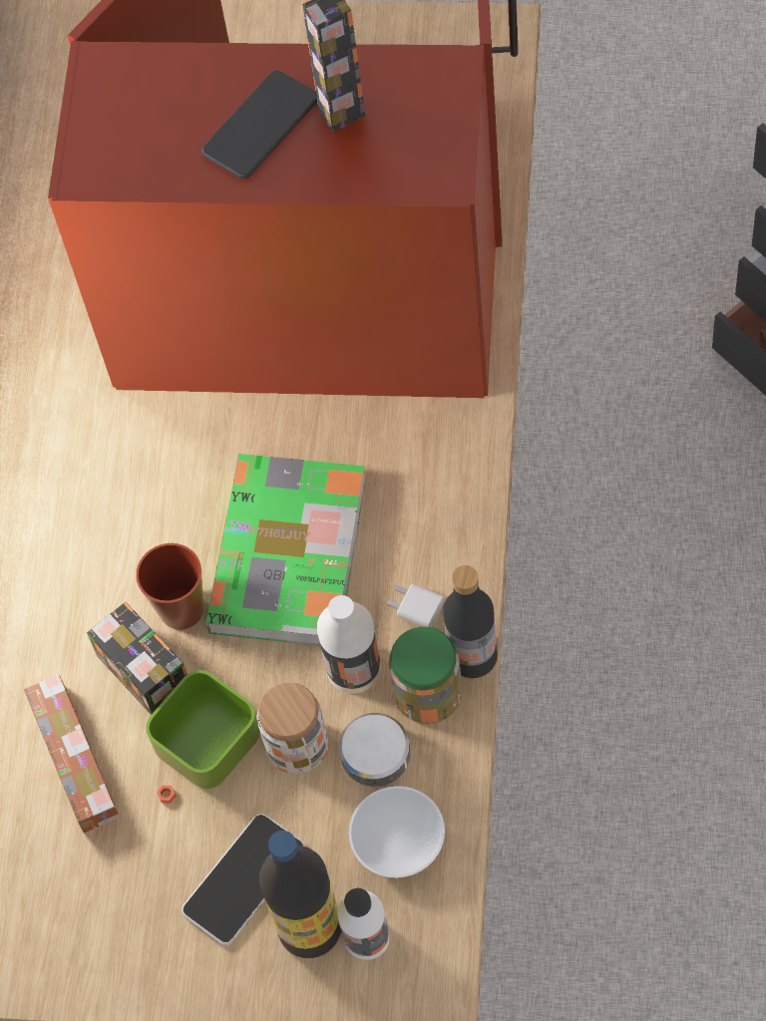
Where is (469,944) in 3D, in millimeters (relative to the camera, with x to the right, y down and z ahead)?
(101, 508, 2918)

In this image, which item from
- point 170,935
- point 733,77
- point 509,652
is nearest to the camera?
point 170,935

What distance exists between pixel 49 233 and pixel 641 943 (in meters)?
1.359

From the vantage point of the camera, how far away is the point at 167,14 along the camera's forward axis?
10.273 feet

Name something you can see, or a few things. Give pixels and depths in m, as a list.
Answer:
- box (71,754): 3.019 m

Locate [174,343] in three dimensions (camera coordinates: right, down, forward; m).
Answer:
(-0.265, -0.212, 3.166)

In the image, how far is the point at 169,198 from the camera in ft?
9.438

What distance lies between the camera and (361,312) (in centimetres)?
306.8

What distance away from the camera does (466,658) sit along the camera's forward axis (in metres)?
3.014

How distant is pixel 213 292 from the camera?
3.048 m

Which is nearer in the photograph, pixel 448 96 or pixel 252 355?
pixel 448 96

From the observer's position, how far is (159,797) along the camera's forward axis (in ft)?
9.897

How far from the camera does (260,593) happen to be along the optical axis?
3.103m

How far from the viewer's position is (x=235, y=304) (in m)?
3.070

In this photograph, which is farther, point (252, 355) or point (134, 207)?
point (252, 355)

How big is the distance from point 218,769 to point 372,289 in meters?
0.607

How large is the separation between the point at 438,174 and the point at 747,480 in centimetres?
133.4

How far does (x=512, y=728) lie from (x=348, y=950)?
3.288ft
